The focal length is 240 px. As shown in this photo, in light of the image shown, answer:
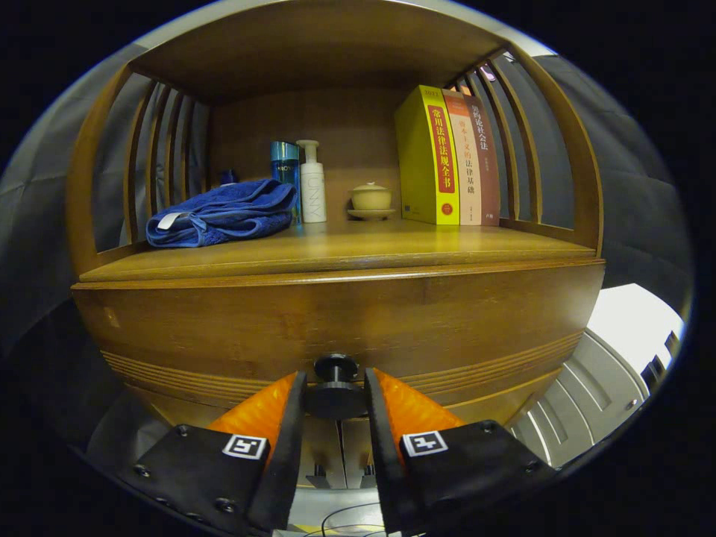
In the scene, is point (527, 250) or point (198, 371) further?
point (527, 250)

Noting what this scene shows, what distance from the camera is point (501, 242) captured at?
20.8 centimetres

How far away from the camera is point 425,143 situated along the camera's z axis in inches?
13.84

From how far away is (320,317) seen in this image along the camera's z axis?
150 millimetres

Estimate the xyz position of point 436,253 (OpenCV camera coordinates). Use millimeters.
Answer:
(55, -12, 164)

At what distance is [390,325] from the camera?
0.155 metres

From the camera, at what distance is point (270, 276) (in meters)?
0.151

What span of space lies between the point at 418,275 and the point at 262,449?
13.5 cm

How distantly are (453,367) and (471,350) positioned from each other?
2.1cm

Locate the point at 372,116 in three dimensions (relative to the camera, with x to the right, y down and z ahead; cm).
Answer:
(4.4, -41.1, 46.9)

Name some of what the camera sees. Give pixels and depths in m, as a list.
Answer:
- white pump bottle [312, 183]: 0.455 m
- saucer [370, 214]: 0.450 m
- drawer knob [335, 390]: 0.120 m
- folded blue towel [221, 214]: 0.233 m
- blue bottle [285, 170]: 0.420 m

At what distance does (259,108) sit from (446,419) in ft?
2.246

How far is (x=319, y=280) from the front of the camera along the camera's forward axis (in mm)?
146

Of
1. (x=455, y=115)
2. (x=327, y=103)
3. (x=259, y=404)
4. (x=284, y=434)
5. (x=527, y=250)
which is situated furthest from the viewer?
(x=327, y=103)

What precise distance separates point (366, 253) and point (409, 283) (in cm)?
3.7

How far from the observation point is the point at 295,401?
4.06 inches

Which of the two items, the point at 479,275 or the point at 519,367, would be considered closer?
the point at 479,275

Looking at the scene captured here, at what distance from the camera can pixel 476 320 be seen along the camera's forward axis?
0.530 ft
